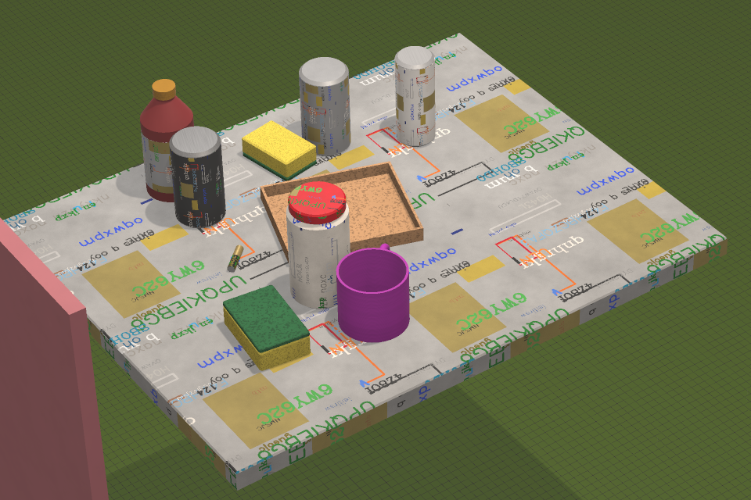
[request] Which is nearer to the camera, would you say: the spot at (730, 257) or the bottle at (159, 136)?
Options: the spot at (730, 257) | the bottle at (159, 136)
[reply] the bottle at (159, 136)
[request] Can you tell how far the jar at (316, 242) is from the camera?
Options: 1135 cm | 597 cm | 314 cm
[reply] 314 cm
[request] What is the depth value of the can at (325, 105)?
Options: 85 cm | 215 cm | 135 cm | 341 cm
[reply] 341 cm
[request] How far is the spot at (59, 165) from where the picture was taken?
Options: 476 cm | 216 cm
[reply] 476 cm
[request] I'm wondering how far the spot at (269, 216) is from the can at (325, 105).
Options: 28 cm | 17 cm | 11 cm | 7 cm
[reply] 17 cm
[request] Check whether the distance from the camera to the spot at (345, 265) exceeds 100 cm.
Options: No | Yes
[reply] Yes
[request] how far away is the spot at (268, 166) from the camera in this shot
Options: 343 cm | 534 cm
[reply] 343 cm
